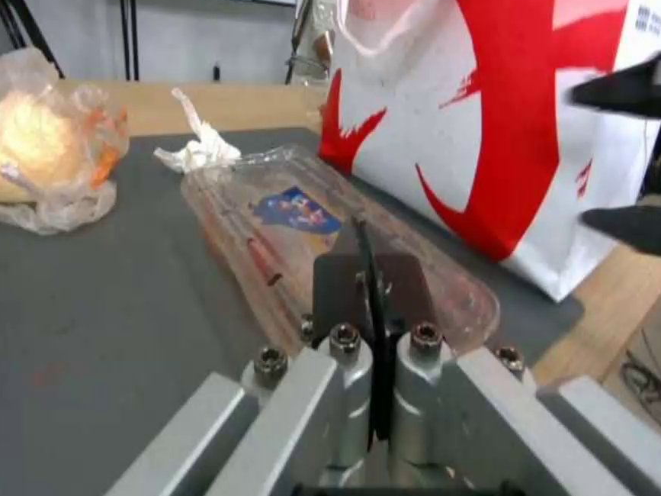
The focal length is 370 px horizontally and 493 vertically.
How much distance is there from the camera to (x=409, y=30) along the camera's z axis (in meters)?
0.257

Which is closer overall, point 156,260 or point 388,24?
point 156,260

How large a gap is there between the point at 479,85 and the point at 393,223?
108 millimetres

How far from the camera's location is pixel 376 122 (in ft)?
1.109

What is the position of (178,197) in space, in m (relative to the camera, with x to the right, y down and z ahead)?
(-0.128, -0.032, 0.308)

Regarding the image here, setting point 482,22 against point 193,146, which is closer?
point 482,22

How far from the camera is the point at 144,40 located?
2613mm

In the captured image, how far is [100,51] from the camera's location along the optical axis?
2.445 metres

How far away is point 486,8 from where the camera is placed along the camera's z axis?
24.0 cm

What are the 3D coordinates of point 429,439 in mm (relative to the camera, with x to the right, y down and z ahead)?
(25, 37, 94)

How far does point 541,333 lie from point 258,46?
3.306 metres

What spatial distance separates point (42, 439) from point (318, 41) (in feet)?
6.881

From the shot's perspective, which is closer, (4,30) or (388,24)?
(388,24)

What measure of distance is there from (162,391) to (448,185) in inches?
9.21

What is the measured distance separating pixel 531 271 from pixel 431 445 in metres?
0.226

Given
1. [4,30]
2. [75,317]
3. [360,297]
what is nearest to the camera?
[360,297]

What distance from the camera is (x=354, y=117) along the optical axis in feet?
1.196

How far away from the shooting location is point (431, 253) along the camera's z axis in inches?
11.80

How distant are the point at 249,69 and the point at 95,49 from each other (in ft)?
3.848

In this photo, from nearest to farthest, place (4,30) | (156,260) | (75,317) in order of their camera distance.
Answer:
(75,317), (156,260), (4,30)

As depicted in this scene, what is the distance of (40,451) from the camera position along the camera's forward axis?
13.9 cm

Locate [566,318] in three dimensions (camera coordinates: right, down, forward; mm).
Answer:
(178, 40, 279)

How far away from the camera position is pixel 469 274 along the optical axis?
29.0cm
